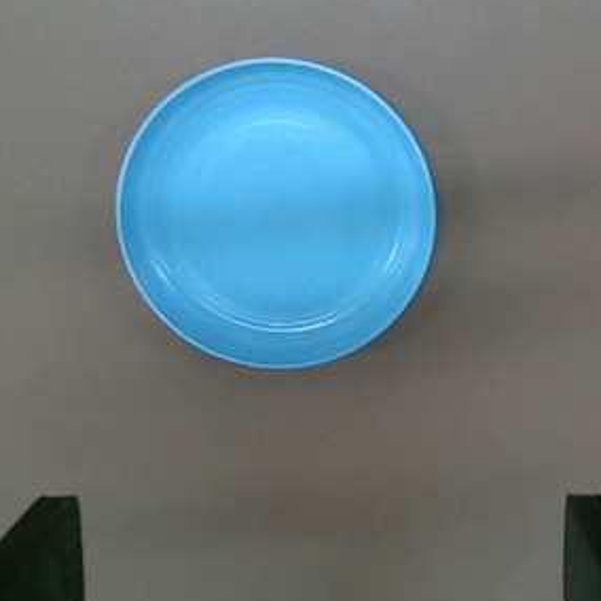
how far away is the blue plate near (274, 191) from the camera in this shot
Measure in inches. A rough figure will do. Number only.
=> 21
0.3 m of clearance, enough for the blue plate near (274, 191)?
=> yes
